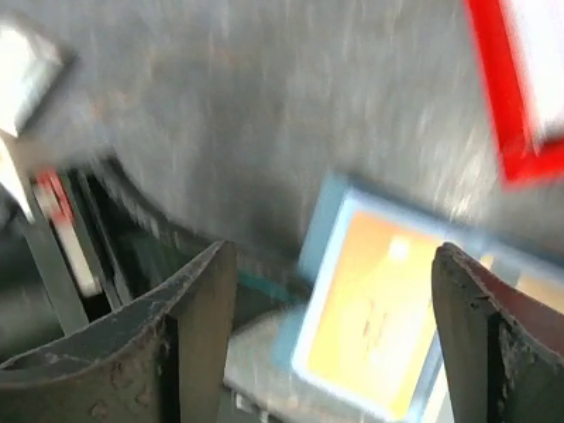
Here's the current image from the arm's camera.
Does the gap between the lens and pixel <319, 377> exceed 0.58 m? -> Nope
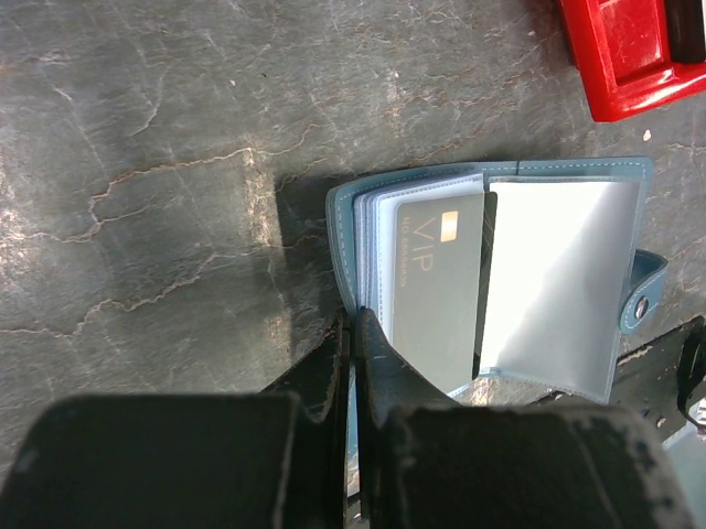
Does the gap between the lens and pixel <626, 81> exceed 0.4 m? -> Nope
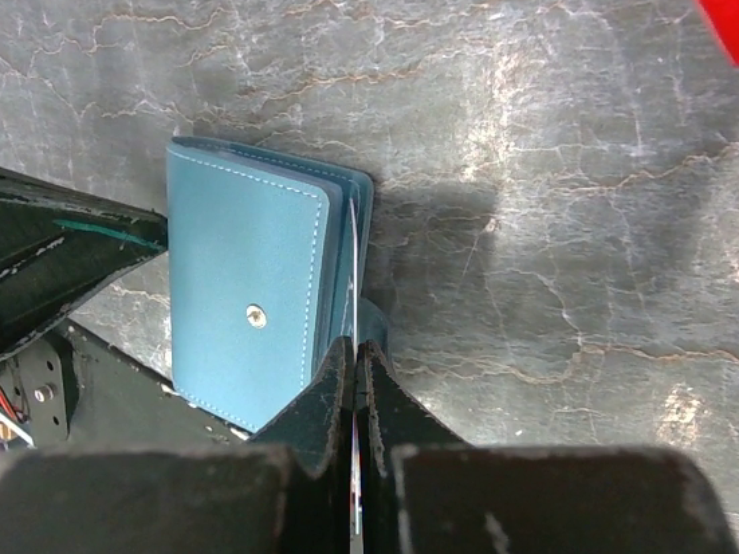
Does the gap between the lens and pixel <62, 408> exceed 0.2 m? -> Yep
